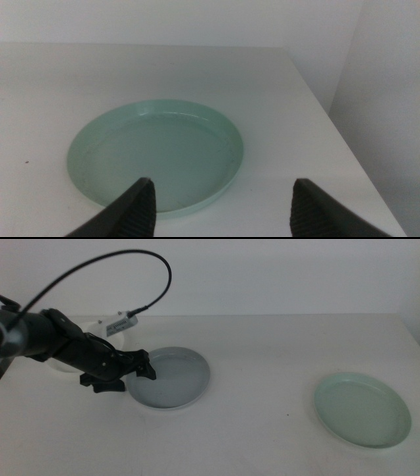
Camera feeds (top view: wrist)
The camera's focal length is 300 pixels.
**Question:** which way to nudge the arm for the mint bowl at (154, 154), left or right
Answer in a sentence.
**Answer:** Measured against the claw, the mint bowl at (154, 154) lies left.

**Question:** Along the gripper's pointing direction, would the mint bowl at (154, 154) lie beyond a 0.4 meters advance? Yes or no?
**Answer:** no

